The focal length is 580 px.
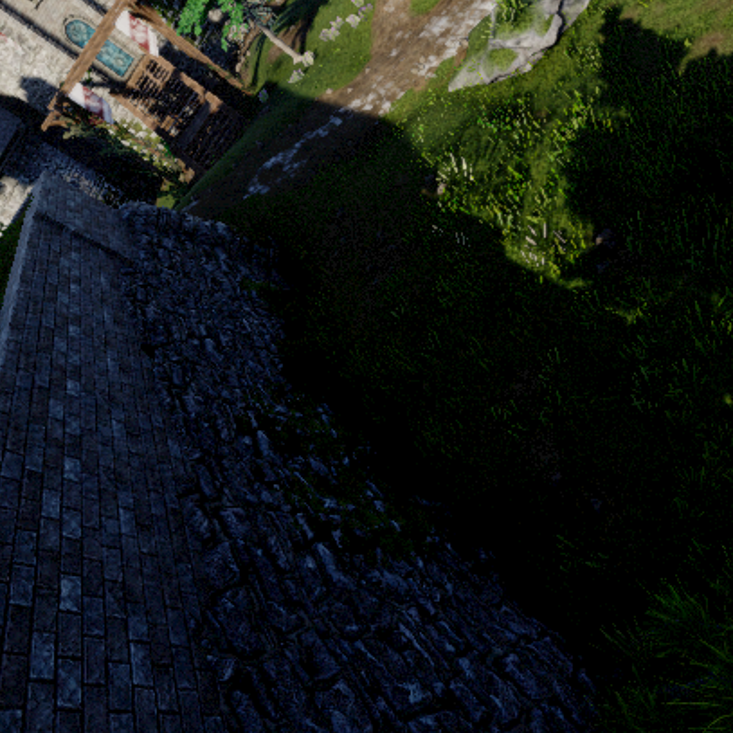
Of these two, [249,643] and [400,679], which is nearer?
[249,643]

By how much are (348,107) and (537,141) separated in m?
9.94

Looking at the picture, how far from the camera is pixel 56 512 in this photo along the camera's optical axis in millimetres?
5410

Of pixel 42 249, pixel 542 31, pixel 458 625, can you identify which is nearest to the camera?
pixel 458 625

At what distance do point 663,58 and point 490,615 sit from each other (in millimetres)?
11209

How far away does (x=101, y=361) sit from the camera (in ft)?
26.5

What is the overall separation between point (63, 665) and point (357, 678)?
2668 millimetres

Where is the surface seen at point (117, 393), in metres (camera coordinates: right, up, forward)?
(-3.27, -0.30, 7.68)

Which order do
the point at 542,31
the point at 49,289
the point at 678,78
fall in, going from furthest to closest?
the point at 542,31 → the point at 678,78 → the point at 49,289

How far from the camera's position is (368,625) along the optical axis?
21.5ft

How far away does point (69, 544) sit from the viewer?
522 centimetres

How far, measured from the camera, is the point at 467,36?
16.8m

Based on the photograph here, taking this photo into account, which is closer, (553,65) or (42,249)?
(42,249)

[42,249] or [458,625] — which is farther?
[42,249]

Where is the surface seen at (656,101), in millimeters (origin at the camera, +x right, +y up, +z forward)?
(5572, 5122, 10509)

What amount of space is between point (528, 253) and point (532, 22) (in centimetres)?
713

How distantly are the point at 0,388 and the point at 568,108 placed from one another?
12102 mm

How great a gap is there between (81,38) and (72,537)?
35762mm

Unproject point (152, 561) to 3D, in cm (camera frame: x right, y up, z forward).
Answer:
(-202, -179, 571)

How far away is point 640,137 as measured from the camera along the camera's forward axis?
1057cm

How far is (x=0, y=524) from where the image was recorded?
4916 millimetres

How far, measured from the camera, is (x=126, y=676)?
4.62 m

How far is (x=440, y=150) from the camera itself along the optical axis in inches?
540
